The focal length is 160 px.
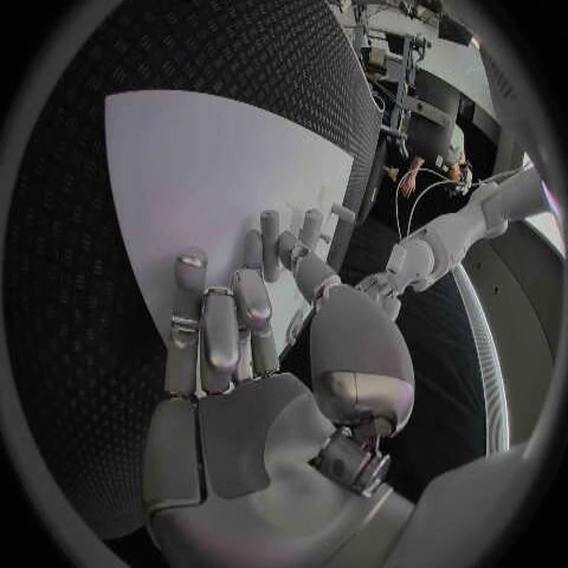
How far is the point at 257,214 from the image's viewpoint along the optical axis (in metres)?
0.14

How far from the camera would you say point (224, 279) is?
0.13m

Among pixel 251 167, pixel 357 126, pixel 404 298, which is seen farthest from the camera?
pixel 404 298

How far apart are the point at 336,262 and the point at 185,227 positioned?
58.6 centimetres

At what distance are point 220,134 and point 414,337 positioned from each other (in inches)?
58.83

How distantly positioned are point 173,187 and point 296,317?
1.066 feet

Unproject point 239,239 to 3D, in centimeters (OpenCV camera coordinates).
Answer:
(-3.4, -2.9, 12.9)

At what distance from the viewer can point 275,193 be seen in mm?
141

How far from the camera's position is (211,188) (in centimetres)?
8.9

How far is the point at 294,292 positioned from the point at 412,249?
30.0 centimetres

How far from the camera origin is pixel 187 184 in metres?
0.07

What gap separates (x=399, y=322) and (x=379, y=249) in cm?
82.9

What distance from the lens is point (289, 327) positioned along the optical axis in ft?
1.17

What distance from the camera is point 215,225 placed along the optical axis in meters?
0.10

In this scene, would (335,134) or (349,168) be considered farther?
(349,168)

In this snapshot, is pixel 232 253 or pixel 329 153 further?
pixel 329 153

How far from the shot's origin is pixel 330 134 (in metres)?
0.18

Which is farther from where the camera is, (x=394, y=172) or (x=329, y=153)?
(x=394, y=172)

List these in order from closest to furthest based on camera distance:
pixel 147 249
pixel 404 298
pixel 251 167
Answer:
1. pixel 147 249
2. pixel 251 167
3. pixel 404 298

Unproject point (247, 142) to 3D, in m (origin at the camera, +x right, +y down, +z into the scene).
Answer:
(-0.023, -0.080, 0.094)

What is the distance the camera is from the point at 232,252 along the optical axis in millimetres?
128

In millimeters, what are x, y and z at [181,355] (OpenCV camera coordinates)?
(-58, 34, 79)

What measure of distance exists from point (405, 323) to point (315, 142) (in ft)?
4.56
